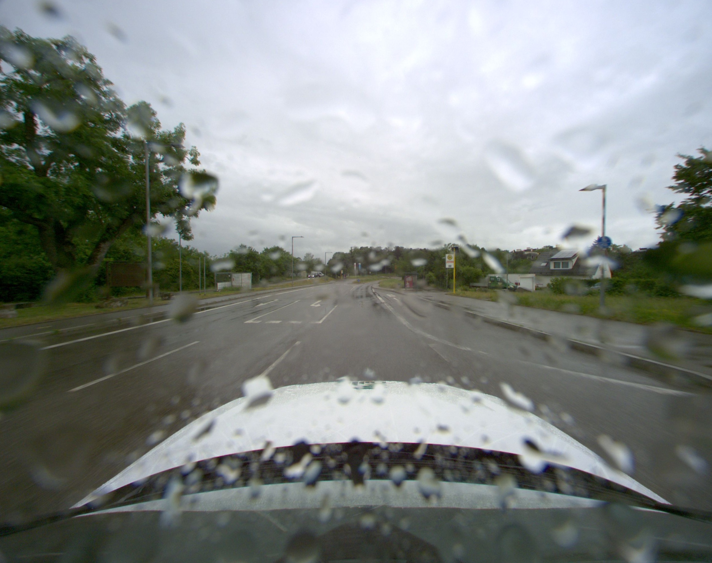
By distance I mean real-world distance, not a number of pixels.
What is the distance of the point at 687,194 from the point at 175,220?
29.8 metres

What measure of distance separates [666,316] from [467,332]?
562 centimetres

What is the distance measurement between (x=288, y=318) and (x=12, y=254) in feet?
99.4

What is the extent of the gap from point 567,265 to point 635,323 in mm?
48847

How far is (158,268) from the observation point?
31405mm

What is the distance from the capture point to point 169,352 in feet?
17.6

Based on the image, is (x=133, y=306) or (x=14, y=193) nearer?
(x=14, y=193)

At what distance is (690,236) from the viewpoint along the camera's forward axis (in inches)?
474

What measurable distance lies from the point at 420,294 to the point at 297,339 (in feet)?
50.1

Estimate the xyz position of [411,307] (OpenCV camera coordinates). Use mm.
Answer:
(2592, 1385, 13564)

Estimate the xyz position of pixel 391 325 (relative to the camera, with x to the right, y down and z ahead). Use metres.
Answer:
(0.97, 1.40, 8.34)

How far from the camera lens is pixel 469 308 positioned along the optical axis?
11.3 m

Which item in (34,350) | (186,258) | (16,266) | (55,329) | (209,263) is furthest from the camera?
(209,263)

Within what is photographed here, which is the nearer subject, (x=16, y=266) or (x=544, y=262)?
(x=16, y=266)

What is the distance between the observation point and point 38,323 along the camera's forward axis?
8.02 metres

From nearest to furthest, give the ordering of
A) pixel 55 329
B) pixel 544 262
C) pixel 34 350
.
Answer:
pixel 34 350 → pixel 55 329 → pixel 544 262

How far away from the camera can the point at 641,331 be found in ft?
19.9

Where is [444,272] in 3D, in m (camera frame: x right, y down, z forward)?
(12.67, -1.12, 40.67)

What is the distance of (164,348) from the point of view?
5.68 metres

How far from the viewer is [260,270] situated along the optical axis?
49.3 meters

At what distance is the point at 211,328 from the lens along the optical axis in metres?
7.91

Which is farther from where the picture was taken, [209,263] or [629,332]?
[209,263]

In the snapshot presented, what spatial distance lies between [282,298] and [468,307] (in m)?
12.7
